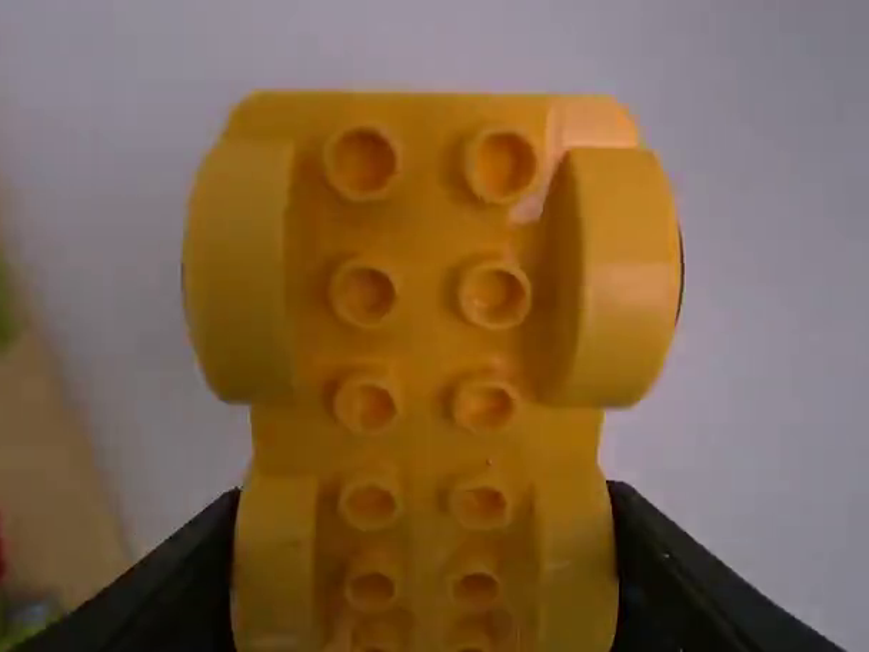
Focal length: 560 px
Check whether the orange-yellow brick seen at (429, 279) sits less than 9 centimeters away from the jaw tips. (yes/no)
Yes
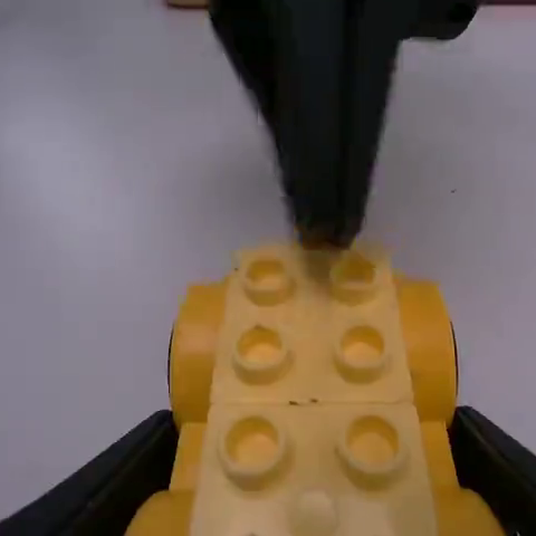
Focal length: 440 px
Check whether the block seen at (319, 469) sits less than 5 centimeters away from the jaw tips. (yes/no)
Yes
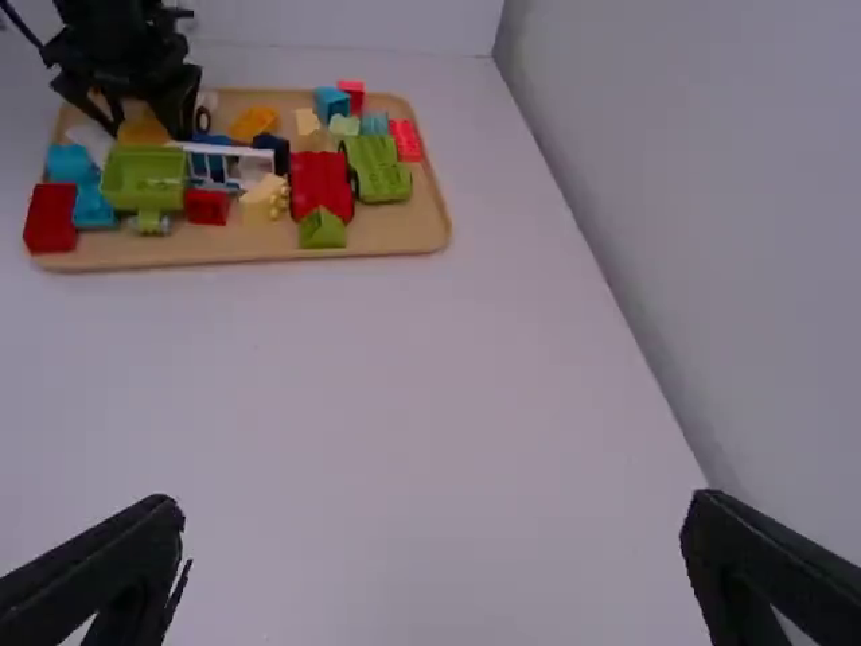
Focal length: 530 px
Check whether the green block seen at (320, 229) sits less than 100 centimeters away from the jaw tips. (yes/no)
Yes
